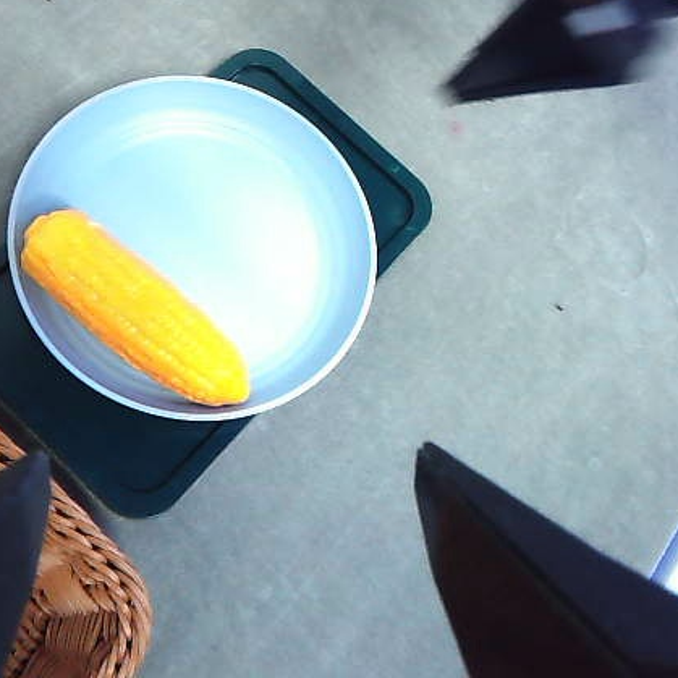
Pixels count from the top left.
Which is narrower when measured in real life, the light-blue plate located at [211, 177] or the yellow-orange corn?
The yellow-orange corn
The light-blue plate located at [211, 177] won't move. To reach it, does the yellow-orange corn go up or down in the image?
Up
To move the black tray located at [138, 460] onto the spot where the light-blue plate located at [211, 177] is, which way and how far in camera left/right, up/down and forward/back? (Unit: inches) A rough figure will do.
Right by 1in, up by 6in, forward by 2in
